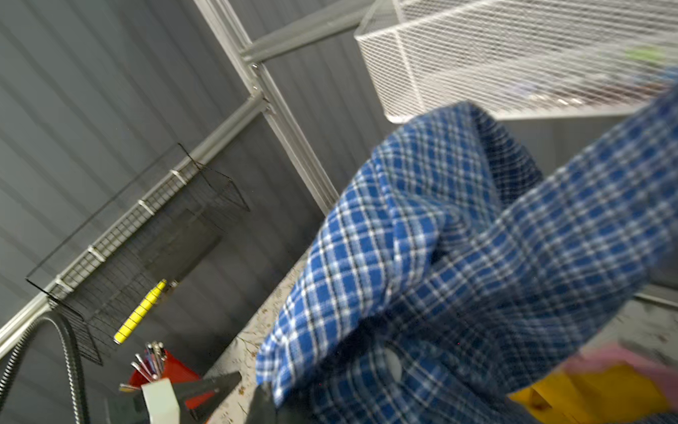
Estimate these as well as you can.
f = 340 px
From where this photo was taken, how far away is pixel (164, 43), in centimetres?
The depth is 63.1 cm.
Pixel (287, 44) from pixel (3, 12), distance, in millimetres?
I get 472 mm.
